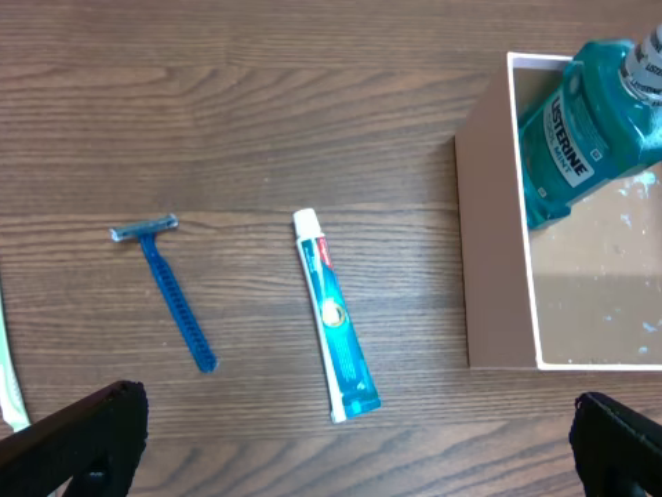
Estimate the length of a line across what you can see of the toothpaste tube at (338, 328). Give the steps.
Real size ≈ 13.5 cm
Edges: (317, 218), (356, 414)
Size in the image = √((356 − 317)² + (414 − 218)²) = 200 px
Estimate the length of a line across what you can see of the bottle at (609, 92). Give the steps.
Real size ≈ 7.5 cm
Edges: (583, 47), (651, 164)
Size in the image = √((651 − 583)² + (164 − 47)²) = 135 px
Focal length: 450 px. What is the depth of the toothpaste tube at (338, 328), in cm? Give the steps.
Distance from the camera = focal length × real size ÷ size in the image = 450 × 13.5 ÷ 200 = 30.4 cm
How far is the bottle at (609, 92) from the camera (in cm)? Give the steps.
Distance from the camera = focal length × real size ÷ size in the image = 450 × 7.5 ÷ 135 = 25.0 cm
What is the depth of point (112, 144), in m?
0.332
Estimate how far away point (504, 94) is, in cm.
26.7
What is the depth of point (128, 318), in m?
0.301
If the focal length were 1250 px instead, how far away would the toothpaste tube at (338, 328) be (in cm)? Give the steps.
Distance from the camera = focal length × real size ÷ size in the image = 1250 × 13.5 ÷ 200 = 84.4 cm
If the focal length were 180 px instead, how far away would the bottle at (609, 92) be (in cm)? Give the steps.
Distance from the camera = focal length × real size ÷ size in the image = 180 × 7.5 ÷ 135 = 10.0 cm
